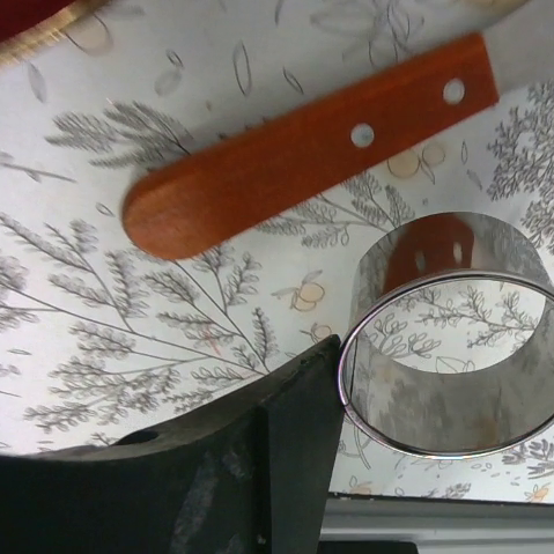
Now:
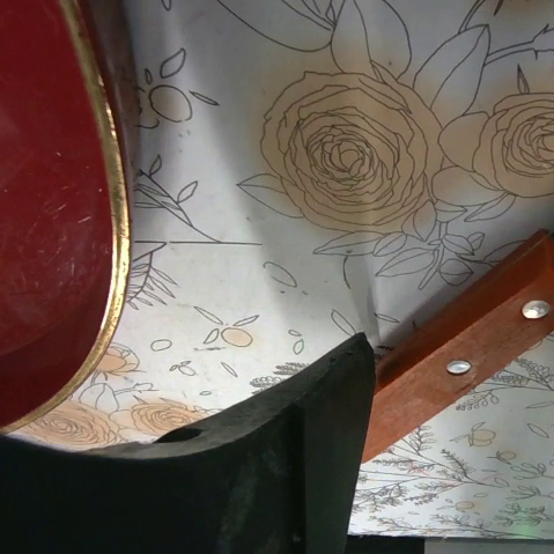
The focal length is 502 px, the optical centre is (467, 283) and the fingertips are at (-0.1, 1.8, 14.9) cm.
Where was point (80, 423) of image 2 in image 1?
out of view
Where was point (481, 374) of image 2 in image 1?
[364, 160]
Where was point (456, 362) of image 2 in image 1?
[363, 126]
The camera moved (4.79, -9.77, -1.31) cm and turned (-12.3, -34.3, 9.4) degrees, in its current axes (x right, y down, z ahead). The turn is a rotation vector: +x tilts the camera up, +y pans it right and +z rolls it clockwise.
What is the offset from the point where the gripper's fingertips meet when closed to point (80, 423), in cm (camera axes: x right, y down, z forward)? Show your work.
Same point in image 1: out of view, so can't triangulate
Estimated depth ≈ 18.9 cm
Right of the camera ≈ -14.8 cm
Down from the camera ≈ 5.4 cm
From the fingertips = (right, down, depth) - fingertips = (-14.8, 5.4, 18.9) - (-0.1, 1.8, 14.9) = (-14.7, 3.6, 4.0) cm
Between the fingers? no
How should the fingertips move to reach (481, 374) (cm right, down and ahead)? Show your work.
Same point in image 1: (364, 160)
Lens distortion: small
Without the rotation = (364, 160) rotated by (12.3, 34.3, -9.4) degrees = (648, 19)
Shift in y = 19 - 374 = -355 px
Pixels from centre = 19 - 283 = -264 px
Depth = (focal length · move down - pixels from centre · move ahead) / shift = (502 · (-9.77) - (-264) · (-1.31)) / (-355) = (-4904.54 - 345.84) / (-355) = -5250.38 / (-355) = 14.8 cm
Right of the camera = (x - centre x) · depth / focal length = (481 - 467) · 14.8 / 502 = 0.4 cm
Down from the camera = (y - centre y) · depth / focal length = (374 - 283) · 14.8 / 502 = 2.7 cm
From the fingertips = (right, down, depth) - fingertips = (0.4, 2.7, 14.8) - (-0.1, 1.8, 14.9) = (0.5, 0.9, -0.1) cm
Between the fingers? yes
